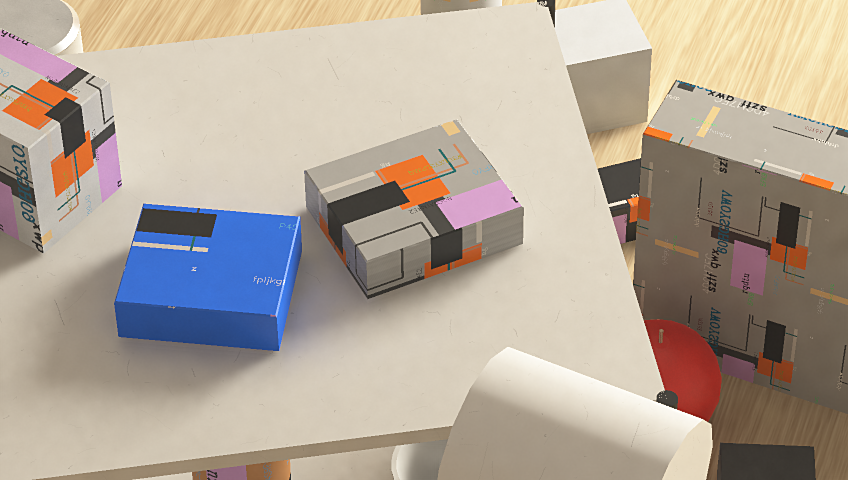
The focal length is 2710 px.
Q: Now determine: pixel (807, 251) or the box at (413, 208), which is farther from the camera?
A: pixel (807, 251)
Q: Now determine: pixel (585, 195) or pixel (670, 341), which is farther from the camera?
A: pixel (670, 341)
Q: Now determine: pixel (32, 22) or pixel (225, 256), which is farther from the camera?
A: pixel (32, 22)
Q: Depth estimate for pixel (93, 479), please. Answer in m. Just the number.
A: 1.31
Q: Pixel (67, 439) and the box at (413, 208): distance? Answer in m. Just the number.
A: 0.22
Q: How far does the camera sit from pixel (67, 439)? Answer in m. Just the number.
A: 1.32
Q: What is the distance between pixel (670, 341) and pixel (225, 256), measured point to point? Answer in m. Just the number.
A: 0.42
